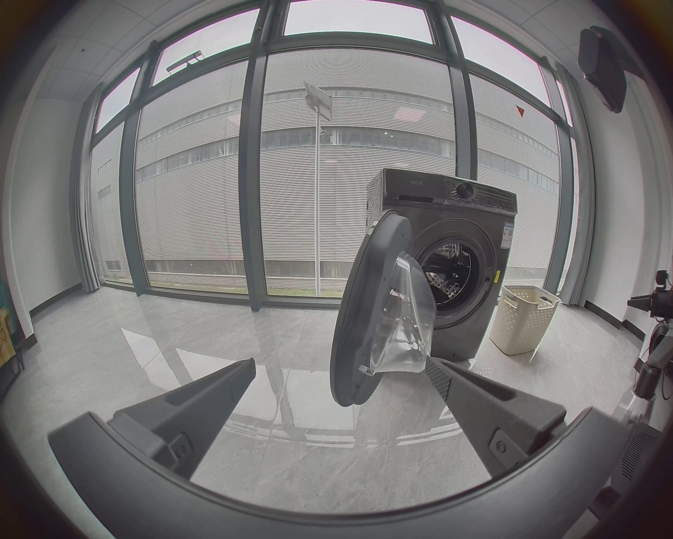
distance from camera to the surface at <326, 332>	1.06 m
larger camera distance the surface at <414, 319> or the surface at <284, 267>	The surface at <284, 267>
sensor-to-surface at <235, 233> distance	1.24 m
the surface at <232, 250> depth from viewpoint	1.28 m
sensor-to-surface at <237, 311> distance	1.24 m
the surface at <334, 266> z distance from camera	1.30 m
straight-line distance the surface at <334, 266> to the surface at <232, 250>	0.79 m
